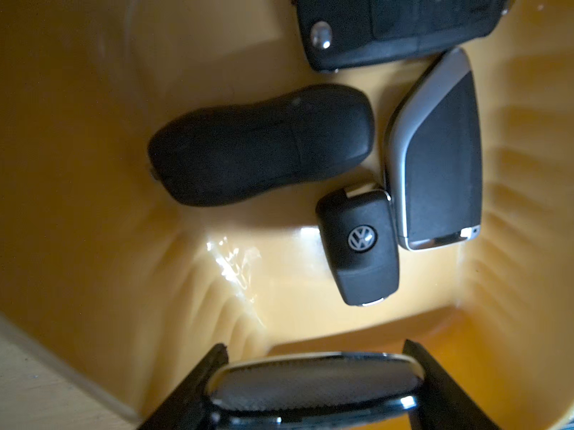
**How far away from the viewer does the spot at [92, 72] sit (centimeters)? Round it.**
Approximately 8 centimeters.

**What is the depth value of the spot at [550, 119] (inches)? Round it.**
The depth is 3 inches.

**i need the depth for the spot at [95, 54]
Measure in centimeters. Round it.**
Maybe 8 centimeters.

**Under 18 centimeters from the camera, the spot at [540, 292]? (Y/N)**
Y

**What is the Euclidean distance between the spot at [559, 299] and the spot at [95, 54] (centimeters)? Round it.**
I'd say 18 centimeters.

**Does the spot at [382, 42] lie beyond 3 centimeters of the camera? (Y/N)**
Y

